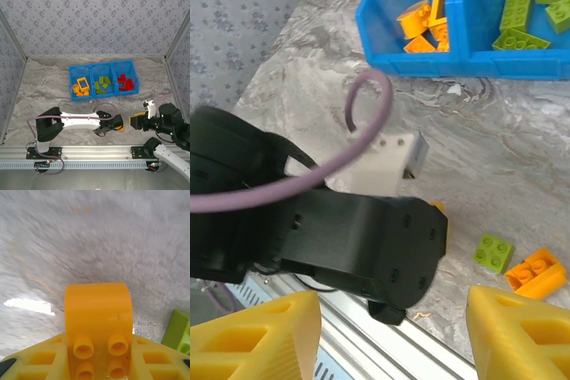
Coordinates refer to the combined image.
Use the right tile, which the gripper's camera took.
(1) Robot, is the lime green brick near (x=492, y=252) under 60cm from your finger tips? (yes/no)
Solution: Yes.
